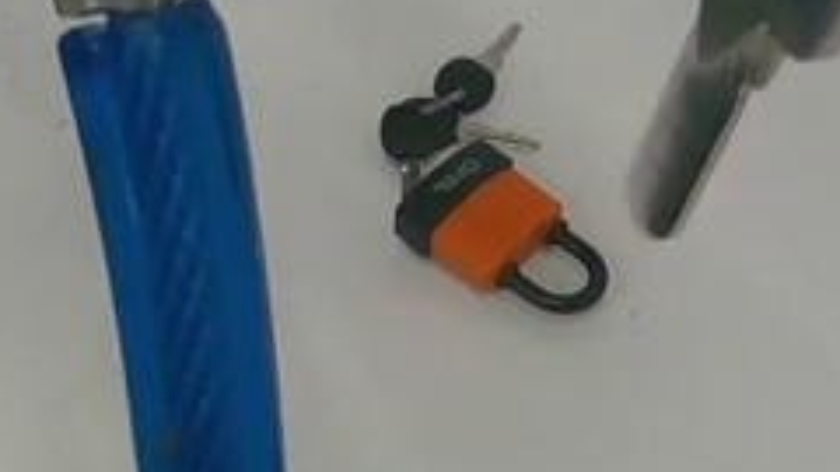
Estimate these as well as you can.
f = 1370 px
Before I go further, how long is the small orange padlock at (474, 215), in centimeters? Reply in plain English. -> I'd say 7.2 cm.
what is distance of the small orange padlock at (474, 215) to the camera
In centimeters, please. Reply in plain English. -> 46.9 cm or so.
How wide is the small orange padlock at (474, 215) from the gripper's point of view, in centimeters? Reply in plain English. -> About 4.3 cm.
